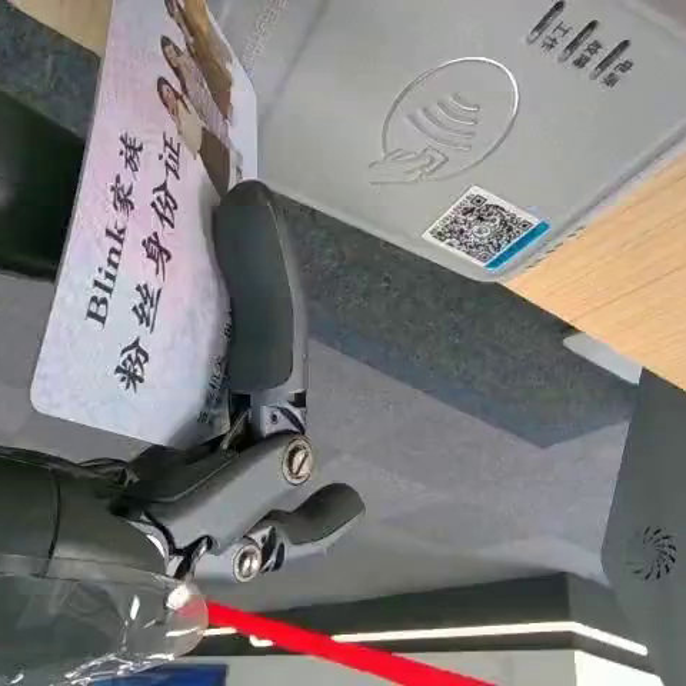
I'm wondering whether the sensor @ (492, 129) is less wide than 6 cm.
Yes.

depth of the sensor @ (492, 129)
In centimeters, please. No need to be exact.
14

